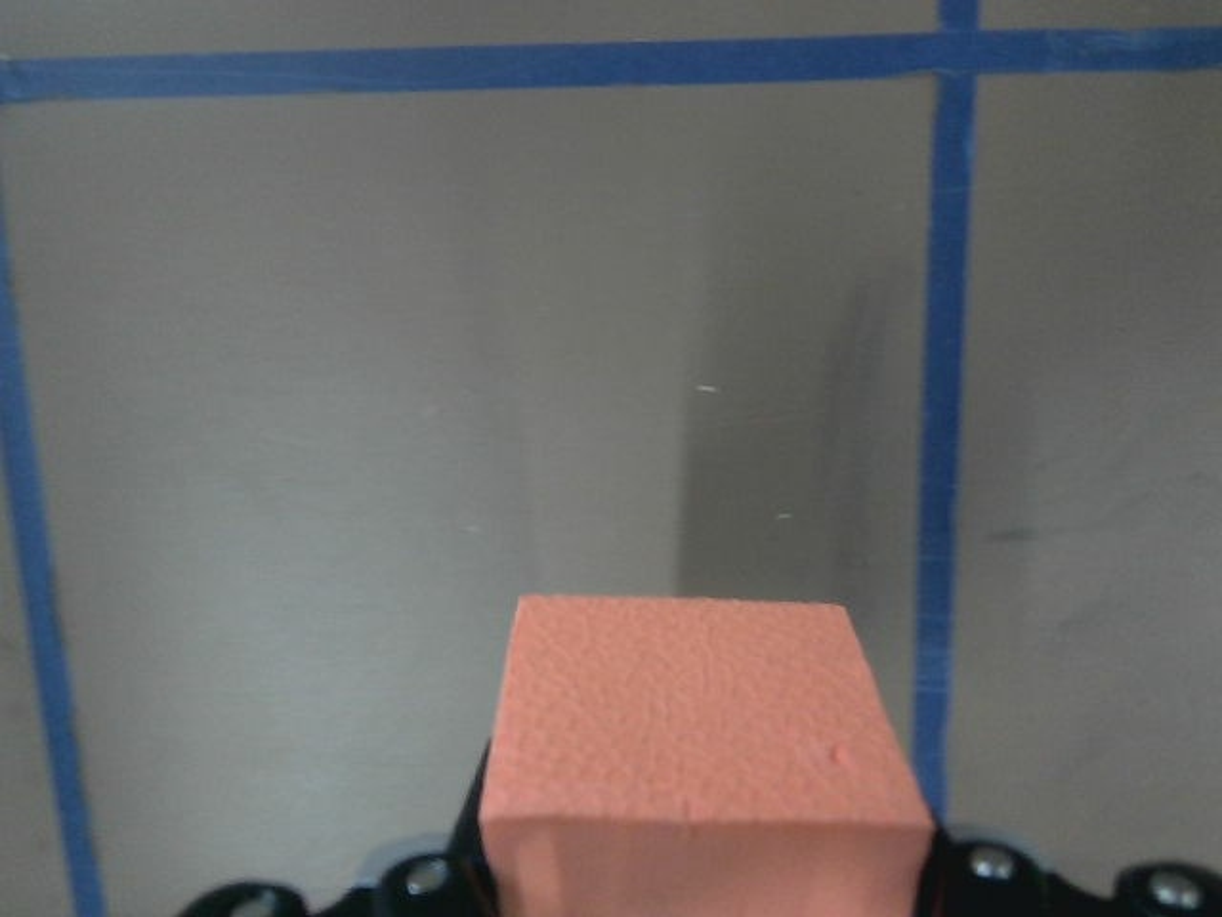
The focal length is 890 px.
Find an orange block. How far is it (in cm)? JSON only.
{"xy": [697, 759], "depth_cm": 12.4}
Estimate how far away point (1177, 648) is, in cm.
23.5
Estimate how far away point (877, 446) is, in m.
0.227
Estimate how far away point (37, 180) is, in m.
0.221
